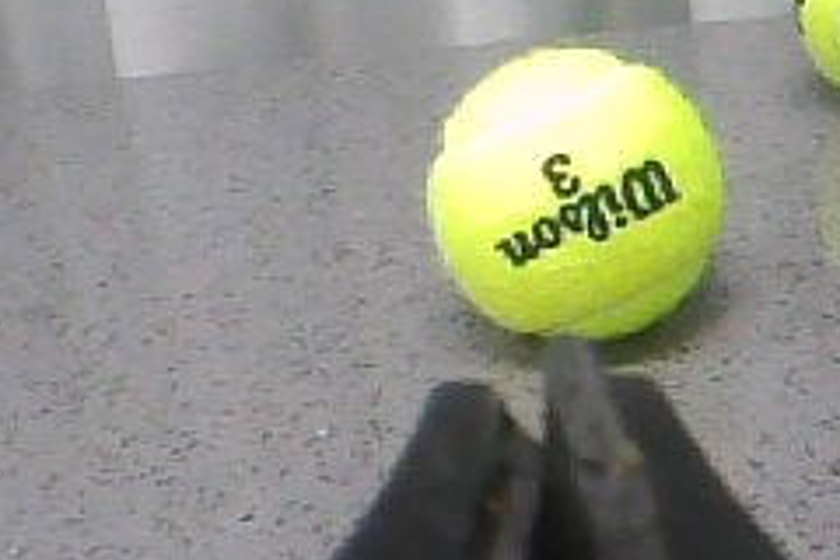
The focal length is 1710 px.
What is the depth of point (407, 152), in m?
0.556
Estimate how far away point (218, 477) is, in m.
0.358
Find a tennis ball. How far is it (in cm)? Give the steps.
Pixel: (575, 194)
Edge pixels: (428, 194), (722, 194)
Span in pixels = 722 − 428 = 294 px
Real span ≈ 6.6 cm
Distance = focal length × real span / span in pixels = 1710 × 6.6 / 294 = 38.4 cm
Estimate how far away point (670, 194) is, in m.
0.377
